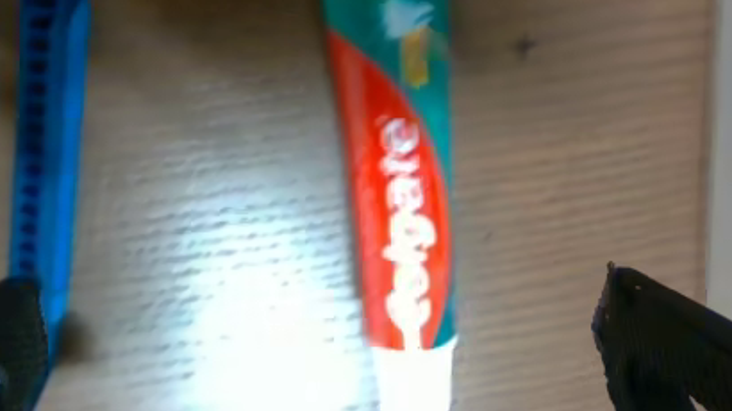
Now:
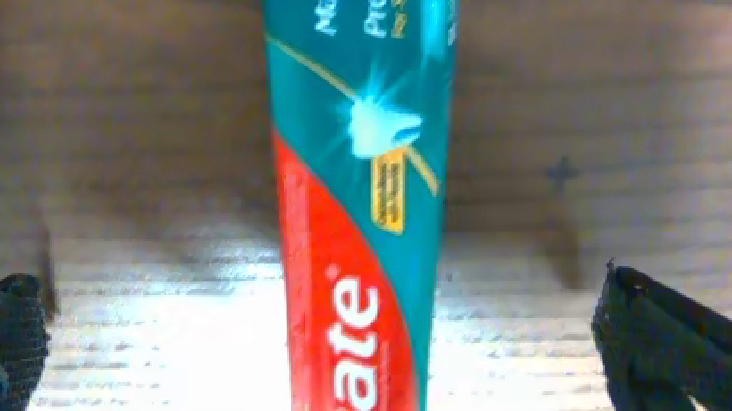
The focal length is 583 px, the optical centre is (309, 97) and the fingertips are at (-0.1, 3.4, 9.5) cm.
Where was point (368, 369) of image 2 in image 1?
[414, 181]
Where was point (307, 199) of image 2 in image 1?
[360, 71]
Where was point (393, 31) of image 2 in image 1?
out of view
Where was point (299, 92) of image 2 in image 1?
out of view
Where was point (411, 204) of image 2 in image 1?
[430, 66]
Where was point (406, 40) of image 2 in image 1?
out of view
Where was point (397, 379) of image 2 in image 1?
[433, 186]
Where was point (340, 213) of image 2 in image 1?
[383, 77]
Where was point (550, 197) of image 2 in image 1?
[518, 61]
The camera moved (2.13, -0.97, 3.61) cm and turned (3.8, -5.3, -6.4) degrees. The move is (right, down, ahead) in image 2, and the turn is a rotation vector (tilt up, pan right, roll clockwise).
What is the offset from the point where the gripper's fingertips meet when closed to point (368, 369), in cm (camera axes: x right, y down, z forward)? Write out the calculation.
Match in image 1: (414, 181)
Lens distortion: small
Corrected for the turn = (414, 181) rotated by (-3.8, 5.3, 6.4) degrees = (460, 238)
Shift in y = 238 − 369 = -131 px
Pixels from centre = 238 − 97 = 141 px
Depth = (focal length × move down − pixels from centre × move ahead) ÷ shift = (583 × (-0.97) − 141 × 3.61) ÷ (-131) = (-565.51 − 509.01) ÷ (-131) = -1074.52 ÷ (-131) = 8.2 cm
Right of the camera = (x − centre x) × depth ÷ focal length = (368 − 309) × 8.2 ÷ 583 = 0.8 cm
Down from the camera = (y − centre y) × depth ÷ focal length = (369 − 97) × 8.2 ÷ 583 = 3.8 cm
From the fingertips = (right, down, depth) − fingertips = (0.8, 3.8, 8.2) − (-0.1, 3.4, 9.5) = (0.9, 0.4, -1.3) cm
Between the fingers? yes
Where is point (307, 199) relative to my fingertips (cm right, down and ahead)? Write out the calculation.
Match in image 1: (360, 71)
Lens distortion: small
Corrected for the turn = (360, 71) rotated by (-3.8, 5.3, 6.4) degrees = (415, 119)
Shift in x = 415 − 307 = 108 px
Pixels from centre = 415 − 309 = 106 px
Depth = (focal length × move right − pixels from centre × move ahead) ÷ shift = (583 × 2.13 − 106 × 3.61) ÷ 108 = (1241.79 − 382.66) ÷ 108 = 859.13 ÷ 108 = 8.0 cm
Right of the camera = (x − centre x) × depth ÷ focal length = (307 − 309) × 8.0 ÷ 583 = 0.0 cm
Down from the camera = (y − centre y) × depth ÷ focal length = (199 − 97) × 8.0 ÷ 583 = 1.4 cm
From the fingertips = (right, down, depth) − fingertips = (0.0, 1.4, 8.0) − (-0.1, 3.4, 9.5) = (0.1, -2.0, -1.5) cm
Between the fingers? no
